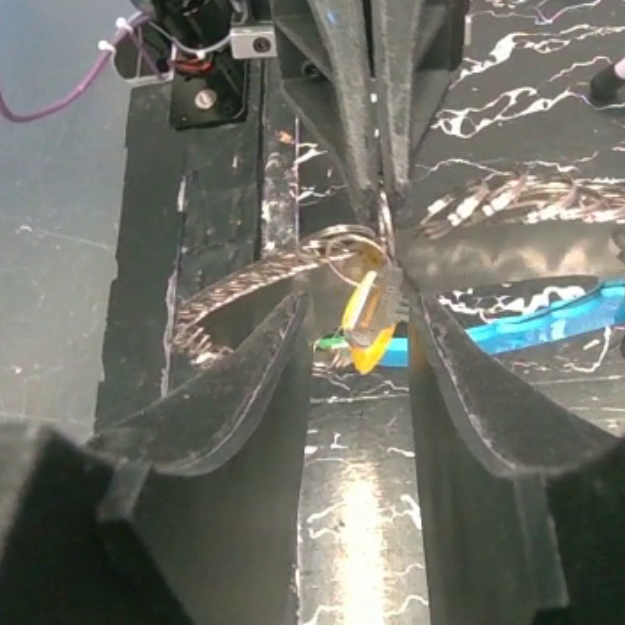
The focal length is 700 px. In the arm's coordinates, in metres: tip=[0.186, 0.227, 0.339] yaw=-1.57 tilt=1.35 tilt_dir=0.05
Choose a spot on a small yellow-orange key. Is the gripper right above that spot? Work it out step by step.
Small yellow-orange key: at (363, 308)
Where the gripper would land: (466, 485)
Gap right in the image ≈ -0.005 m
Gap up in the image ≈ 0.010 m
Image right, in the arm's axes = (cos(yaw), sin(yaw)) = (cos(-1.57), sin(-1.57)) = (0.001, -1.000)
Image up, in the arm's axes = (-sin(yaw), cos(yaw)) = (1.000, 0.001)
Move = gap right × image right + gap up × image up = -0.005 × (0.001, -1.000) + 0.010 × (1.000, 0.001) = (0.010, 0.005) m
Target = tip + move = (0.186, 0.227) + (0.010, 0.005) = (0.196, 0.232) m
Distance to move = √(0.010² + 0.005²) = 0.011 m
Lined up (within 0.02 m)? 0.011 < 0.02, so yes
